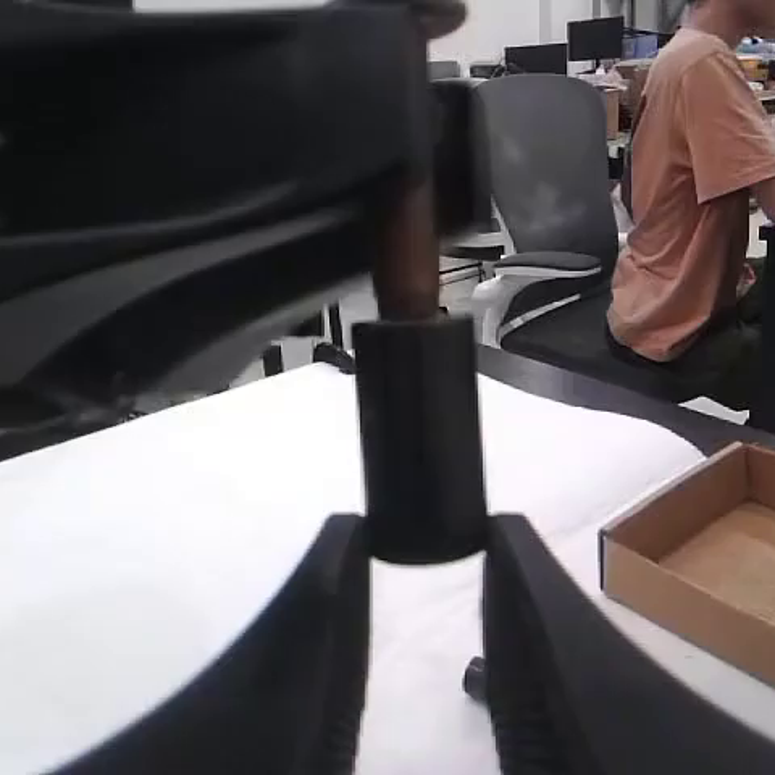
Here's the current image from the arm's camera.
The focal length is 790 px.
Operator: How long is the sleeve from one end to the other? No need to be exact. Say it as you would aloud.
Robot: twenty-two centimetres
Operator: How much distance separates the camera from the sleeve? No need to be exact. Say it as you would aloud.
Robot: one hundred thirty-one centimetres
